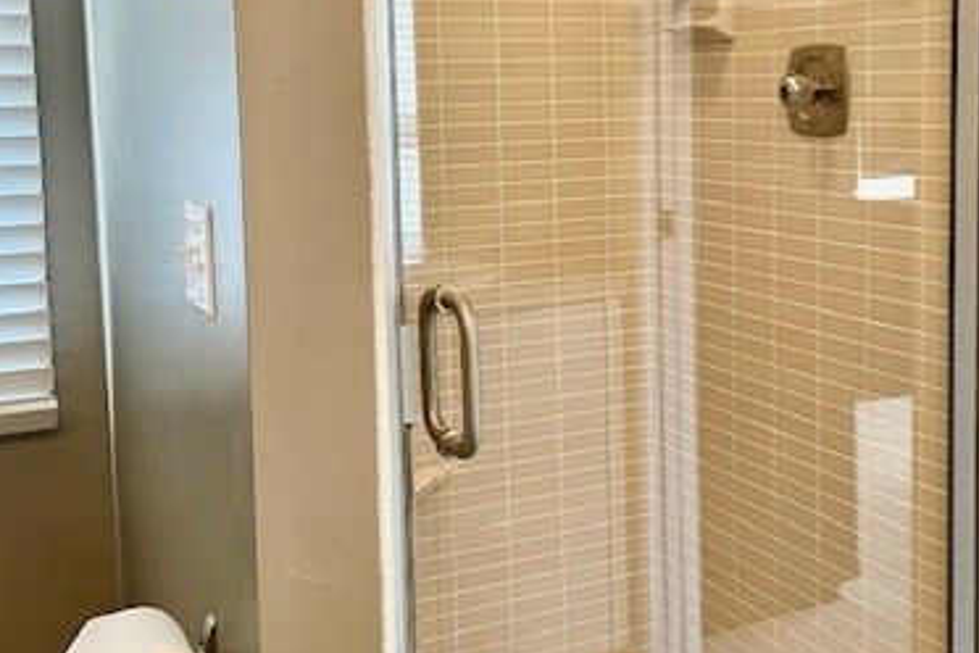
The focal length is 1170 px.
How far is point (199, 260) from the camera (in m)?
1.313
